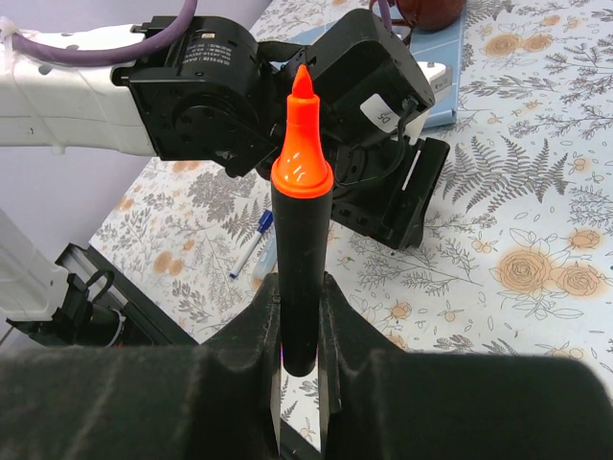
The photo places the spot at pixel column 324, row 214 at a depth of 9.8 cm.
Looking at the spot at pixel column 153, row 219 and the spot at pixel column 112, row 163, what sits nearer the lens is the spot at pixel column 153, row 219.
Measured from the camera, the farther of the spot at pixel column 152, row 246 and the spot at pixel column 317, row 62 is the spot at pixel column 152, row 246.
Of the spot at pixel column 387, row 175 and the spot at pixel column 393, row 45, the one with the larger depth is the spot at pixel column 387, row 175.
